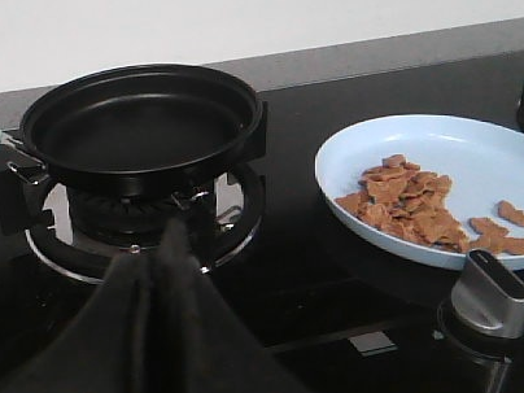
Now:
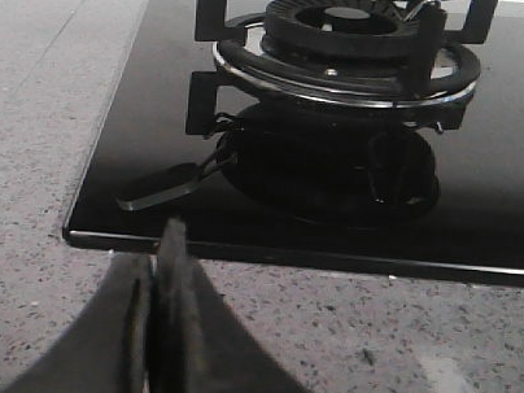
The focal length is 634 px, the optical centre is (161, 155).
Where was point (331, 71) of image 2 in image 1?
[134, 250]
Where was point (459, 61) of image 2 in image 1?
[244, 191]
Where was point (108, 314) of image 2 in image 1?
on the gripper
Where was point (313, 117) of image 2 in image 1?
hidden
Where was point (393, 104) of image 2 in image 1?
hidden
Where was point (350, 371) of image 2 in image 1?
out of view
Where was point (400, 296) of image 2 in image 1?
out of view
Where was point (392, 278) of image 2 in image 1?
out of view
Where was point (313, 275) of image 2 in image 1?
out of view
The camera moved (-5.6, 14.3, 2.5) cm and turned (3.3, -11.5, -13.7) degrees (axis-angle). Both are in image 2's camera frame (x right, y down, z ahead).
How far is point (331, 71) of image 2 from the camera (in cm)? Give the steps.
Same point in image 1: (134, 250)
Lens distortion: small
Corrected for the turn = (134, 250) rotated by (-3.3, 11.5, 13.7) degrees = (235, 294)
Parallax in y = 294 − 71 = 223 px
Pixels from centre = 294 − 155 = 139 px
Depth = (focal length × move down − pixels from centre × move ahead) ÷ parallax = (634 × 14.3 − 139 × 2.5) ÷ 223 = (9066.2 − 347.5) ÷ 223 = 8718.7 ÷ 223 = 39.1 cm
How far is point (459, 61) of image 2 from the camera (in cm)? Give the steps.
Same point in image 1: (244, 191)
Lens distortion: small
Corrected for the turn = (244, 191) rotated by (-3.3, 11.5, 13.7) degrees = (362, 265)
Parallax in y = 265 − 61 = 204 px
Pixels from centre = 265 − 155 = 110 px
Depth = (focal length × move down − pixels from centre × move ahead) ÷ parallax = (634 × 14.3 − 110 × 2.5) ÷ 204 = (9066.2 − 275) ÷ 204 = 8791.2 ÷ 204 = 43.1 cm
